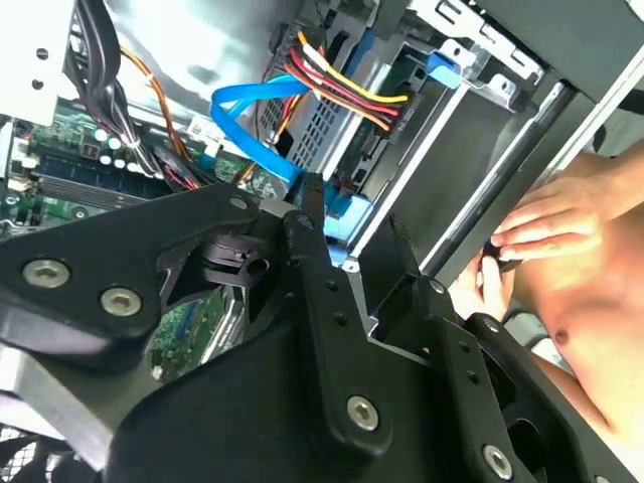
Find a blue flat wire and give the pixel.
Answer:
(252, 96)

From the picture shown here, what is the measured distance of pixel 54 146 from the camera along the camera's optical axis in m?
0.27

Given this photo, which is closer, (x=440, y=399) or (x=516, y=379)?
(x=440, y=399)

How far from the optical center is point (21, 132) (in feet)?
0.84

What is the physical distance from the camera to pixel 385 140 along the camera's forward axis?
0.19 m

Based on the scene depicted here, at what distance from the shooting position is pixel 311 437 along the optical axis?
62 millimetres

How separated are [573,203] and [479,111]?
0.916 feet

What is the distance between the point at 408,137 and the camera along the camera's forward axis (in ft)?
0.65

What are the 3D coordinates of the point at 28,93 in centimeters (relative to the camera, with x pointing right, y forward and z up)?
(-9.4, 12.7, 4.7)

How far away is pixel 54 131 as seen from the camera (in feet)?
0.87

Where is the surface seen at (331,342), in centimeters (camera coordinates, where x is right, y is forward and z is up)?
(0.2, 7.4, -1.9)

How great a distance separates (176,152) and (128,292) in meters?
0.20

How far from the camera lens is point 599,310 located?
2.006 feet

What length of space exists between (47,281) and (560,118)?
0.719 feet

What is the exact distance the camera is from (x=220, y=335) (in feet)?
1.10

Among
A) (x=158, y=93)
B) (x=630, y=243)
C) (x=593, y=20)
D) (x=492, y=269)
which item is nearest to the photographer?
(x=593, y=20)

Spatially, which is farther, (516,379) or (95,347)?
(516,379)
